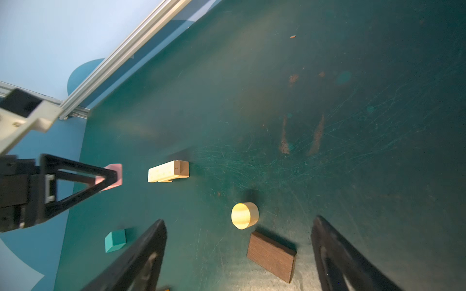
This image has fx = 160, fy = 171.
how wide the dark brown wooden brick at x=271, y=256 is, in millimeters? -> ~34 millimeters
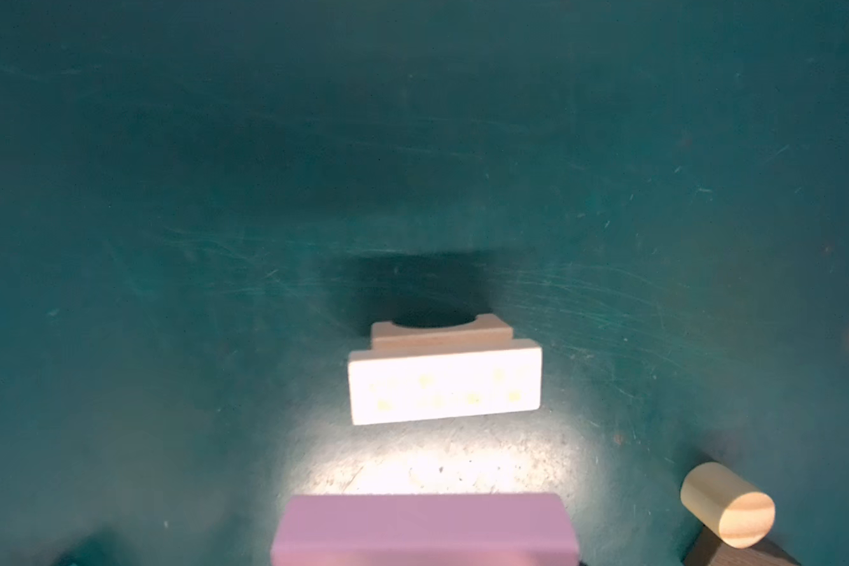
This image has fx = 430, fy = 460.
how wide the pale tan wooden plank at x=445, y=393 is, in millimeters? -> ~26 millimeters
